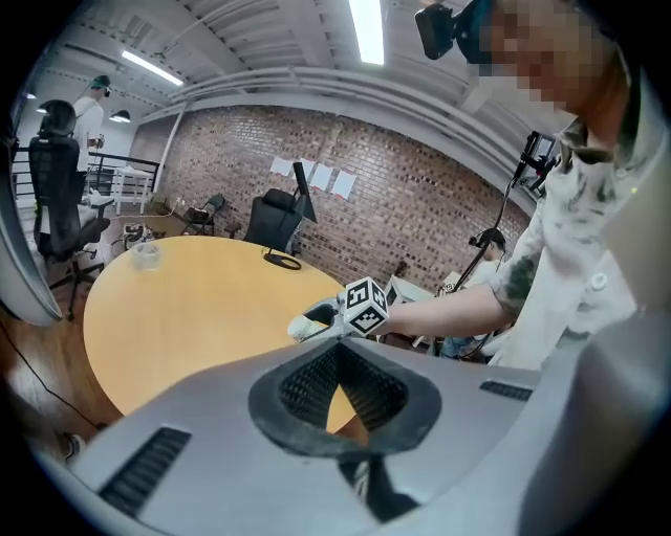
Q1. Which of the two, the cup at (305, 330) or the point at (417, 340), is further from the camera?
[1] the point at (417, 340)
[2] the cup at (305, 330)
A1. [1]

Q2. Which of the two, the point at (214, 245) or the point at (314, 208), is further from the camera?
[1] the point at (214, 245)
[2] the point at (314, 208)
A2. [2]

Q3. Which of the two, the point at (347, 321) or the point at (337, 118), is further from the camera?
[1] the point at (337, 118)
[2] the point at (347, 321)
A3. [1]

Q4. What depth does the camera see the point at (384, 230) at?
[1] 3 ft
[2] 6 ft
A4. [2]

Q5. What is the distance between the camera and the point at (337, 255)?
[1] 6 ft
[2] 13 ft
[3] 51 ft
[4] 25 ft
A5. [1]

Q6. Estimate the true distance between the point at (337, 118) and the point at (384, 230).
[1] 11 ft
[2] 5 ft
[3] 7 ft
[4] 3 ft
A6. [2]

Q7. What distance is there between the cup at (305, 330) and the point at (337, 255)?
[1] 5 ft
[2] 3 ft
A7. [1]

